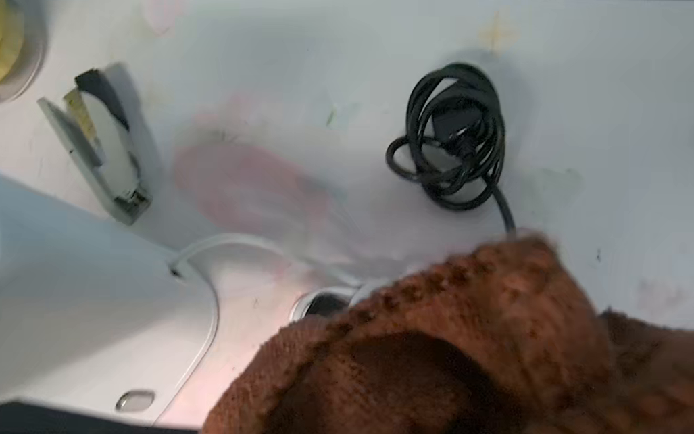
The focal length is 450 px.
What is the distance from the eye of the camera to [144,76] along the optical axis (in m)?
0.504

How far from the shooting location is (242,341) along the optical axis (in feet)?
1.238

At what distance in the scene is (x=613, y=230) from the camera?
1.105 ft

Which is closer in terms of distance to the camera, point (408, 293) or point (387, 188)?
point (408, 293)

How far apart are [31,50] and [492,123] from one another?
494 mm

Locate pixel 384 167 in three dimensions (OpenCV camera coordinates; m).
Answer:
(0.032, -0.035, 0.401)

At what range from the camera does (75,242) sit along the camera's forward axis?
27.3 centimetres

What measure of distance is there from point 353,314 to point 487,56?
382 millimetres

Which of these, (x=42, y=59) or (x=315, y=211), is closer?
(x=315, y=211)

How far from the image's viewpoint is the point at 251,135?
0.446 m

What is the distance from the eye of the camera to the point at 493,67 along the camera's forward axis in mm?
407

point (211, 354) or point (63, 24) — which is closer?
point (211, 354)

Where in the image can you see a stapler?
(103,145)

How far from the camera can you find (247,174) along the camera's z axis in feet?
1.420

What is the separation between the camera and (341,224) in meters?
0.392

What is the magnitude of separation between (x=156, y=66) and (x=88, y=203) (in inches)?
5.80

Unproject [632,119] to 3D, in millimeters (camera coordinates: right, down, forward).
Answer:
(218, -66, 363)

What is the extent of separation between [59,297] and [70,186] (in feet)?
0.897
